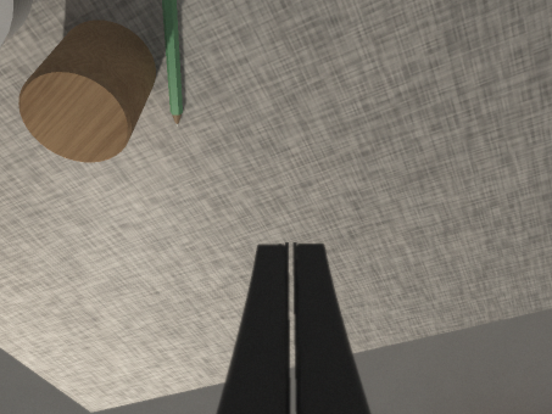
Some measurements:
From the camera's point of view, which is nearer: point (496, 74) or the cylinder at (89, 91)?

The cylinder at (89, 91)

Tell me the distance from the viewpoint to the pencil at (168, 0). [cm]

23.8 centimetres

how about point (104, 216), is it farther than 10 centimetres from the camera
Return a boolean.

True

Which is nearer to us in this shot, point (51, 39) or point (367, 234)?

Point (51, 39)

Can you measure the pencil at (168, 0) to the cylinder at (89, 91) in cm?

6.2 centimetres

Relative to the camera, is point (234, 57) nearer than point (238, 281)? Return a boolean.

True

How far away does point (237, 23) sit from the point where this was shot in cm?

25.2 centimetres

